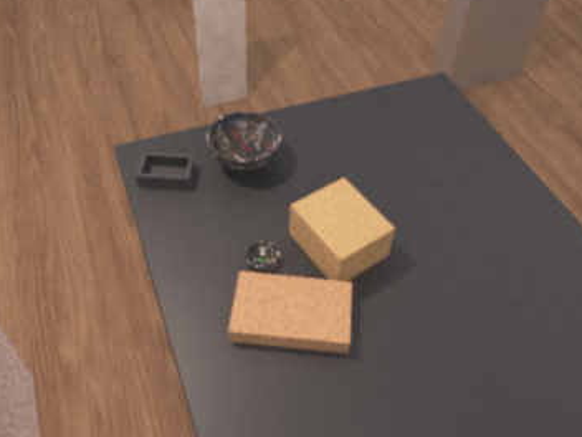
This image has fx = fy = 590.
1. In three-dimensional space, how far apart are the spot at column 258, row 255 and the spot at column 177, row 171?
Approximately 9.3 inches
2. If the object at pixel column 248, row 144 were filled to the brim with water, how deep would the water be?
Approximately 2.4 inches
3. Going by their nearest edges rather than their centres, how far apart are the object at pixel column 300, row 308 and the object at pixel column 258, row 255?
Approximately 0.7 inches
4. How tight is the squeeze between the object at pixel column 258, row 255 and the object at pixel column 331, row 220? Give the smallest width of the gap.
Approximately 1.5 inches
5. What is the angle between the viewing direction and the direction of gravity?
Approximately 39°
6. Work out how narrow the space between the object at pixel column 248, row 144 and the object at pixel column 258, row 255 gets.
Approximately 5.5 inches
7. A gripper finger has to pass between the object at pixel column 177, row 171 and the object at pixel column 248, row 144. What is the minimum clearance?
Approximately 1.3 inches
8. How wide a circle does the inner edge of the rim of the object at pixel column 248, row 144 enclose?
Approximately 4.9 inches
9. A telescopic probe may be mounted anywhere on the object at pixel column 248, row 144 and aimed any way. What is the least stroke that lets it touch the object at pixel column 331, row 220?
Approximately 4.7 inches
